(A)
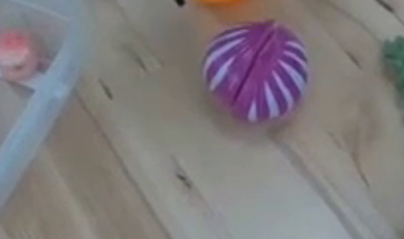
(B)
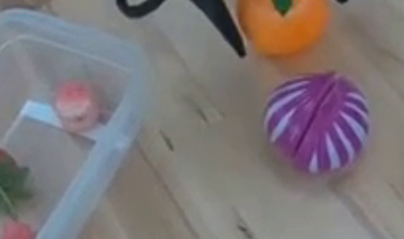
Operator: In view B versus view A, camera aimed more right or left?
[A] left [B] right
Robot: [A]
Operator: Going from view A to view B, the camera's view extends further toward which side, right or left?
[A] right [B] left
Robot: [B]
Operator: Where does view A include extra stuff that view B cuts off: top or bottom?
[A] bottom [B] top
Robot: [A]
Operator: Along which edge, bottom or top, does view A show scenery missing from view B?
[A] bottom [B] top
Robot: [A]
